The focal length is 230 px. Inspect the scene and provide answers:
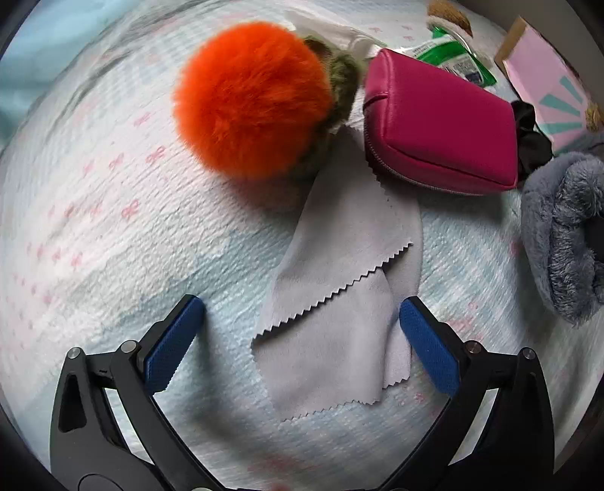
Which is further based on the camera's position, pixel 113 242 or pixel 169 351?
pixel 113 242

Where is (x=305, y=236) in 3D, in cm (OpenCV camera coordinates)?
(0.2, 0.2, 10.8)

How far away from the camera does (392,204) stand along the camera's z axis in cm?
11.4

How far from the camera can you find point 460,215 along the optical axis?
0.12m

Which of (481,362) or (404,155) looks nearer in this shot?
(481,362)

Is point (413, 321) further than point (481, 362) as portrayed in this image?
Yes

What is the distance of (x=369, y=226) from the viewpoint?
0.11 meters

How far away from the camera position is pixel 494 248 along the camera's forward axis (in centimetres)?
11.3

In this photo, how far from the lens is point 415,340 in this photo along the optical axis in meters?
0.09

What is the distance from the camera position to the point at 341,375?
94mm

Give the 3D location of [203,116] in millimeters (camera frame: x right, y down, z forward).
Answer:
(-35, -41, 71)

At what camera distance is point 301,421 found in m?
0.09

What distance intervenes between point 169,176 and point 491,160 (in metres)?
0.18

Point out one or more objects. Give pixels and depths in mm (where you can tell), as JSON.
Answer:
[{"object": "pompom", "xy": [253, 98], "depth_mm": 69}, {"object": "pouch", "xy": [441, 125], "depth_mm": 87}, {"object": "cloth", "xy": [339, 302], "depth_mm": 103}, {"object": "bed", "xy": [94, 212]}]

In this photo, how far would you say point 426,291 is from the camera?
0.349 feet

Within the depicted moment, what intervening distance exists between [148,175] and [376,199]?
136 millimetres

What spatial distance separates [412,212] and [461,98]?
0.230 feet

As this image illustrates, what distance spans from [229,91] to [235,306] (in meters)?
0.09
